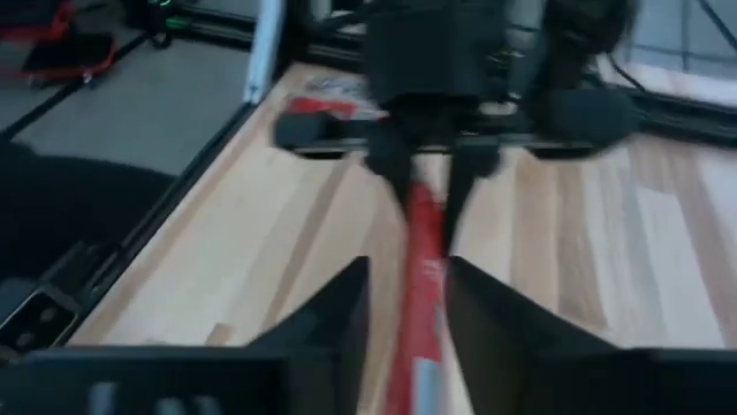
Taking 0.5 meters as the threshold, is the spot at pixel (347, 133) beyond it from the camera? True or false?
false
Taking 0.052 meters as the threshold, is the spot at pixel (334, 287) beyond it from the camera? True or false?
true
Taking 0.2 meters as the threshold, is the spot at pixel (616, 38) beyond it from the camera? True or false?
true
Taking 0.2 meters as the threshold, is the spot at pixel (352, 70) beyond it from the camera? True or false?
true
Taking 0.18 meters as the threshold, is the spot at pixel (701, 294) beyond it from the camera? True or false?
true
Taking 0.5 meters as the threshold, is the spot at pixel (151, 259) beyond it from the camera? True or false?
false
